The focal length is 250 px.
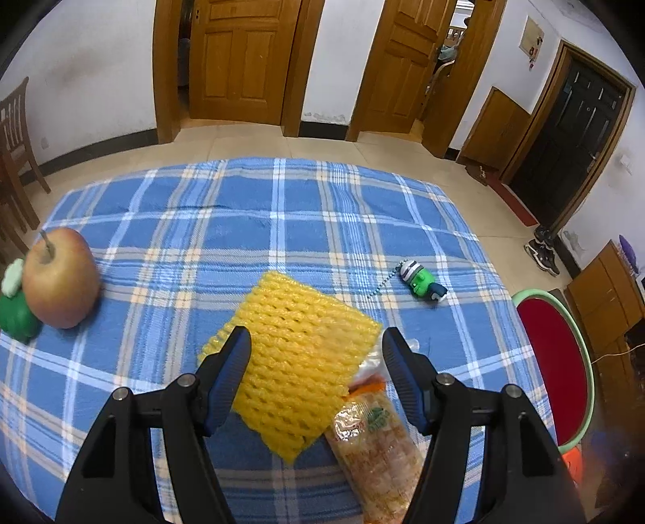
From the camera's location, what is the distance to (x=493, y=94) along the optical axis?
52.66 inches

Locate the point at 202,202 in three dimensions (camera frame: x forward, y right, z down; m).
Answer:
(0.208, -0.109, -0.059)

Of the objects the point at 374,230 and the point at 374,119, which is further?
the point at 374,119

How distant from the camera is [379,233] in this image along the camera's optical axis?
8.80 inches

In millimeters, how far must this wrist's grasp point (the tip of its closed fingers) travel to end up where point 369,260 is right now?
94

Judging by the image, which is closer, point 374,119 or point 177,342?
point 177,342

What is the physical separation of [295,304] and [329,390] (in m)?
0.05

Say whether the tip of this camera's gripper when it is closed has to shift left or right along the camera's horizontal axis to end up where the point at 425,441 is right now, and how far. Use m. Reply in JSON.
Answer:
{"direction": "right", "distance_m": 0.069}

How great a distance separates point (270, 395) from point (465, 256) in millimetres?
233

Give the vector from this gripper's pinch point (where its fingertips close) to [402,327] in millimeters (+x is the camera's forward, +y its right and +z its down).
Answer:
(41, 61, 10)

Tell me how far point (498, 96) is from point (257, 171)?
2409 mm

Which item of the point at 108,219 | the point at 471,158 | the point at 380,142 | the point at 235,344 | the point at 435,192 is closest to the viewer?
the point at 235,344

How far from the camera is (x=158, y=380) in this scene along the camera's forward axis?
0.12 metres

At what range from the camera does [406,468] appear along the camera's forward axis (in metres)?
0.09

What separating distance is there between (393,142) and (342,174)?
1.95m

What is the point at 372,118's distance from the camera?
181.2cm

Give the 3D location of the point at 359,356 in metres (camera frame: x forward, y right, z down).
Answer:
(0.114, 0.020, 0.044)

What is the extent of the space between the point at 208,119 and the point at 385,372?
6.949 ft

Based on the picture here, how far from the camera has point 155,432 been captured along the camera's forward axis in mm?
95

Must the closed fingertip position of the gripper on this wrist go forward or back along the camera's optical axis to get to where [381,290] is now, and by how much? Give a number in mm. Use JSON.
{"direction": "forward", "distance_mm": 58}

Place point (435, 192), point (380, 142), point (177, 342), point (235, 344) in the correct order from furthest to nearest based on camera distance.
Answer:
point (380, 142), point (435, 192), point (177, 342), point (235, 344)

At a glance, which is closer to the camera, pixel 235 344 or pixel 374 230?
pixel 235 344

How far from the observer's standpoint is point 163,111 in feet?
3.67

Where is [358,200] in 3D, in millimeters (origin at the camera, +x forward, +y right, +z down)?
(249, 40, -69)

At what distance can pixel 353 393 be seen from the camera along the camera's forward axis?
4.64 inches

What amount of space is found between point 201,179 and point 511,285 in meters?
1.46

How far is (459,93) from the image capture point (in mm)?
1442
